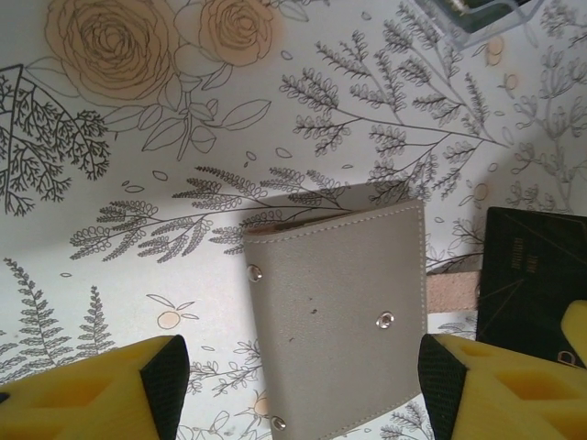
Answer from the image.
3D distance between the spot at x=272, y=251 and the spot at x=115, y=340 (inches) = 3
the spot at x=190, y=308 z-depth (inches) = 6
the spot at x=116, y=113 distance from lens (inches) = 5
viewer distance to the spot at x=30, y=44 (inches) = 4
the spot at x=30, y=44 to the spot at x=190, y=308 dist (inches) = 4
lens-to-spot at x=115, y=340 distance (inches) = 5
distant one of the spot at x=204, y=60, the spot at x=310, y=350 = spot at x=310, y=350
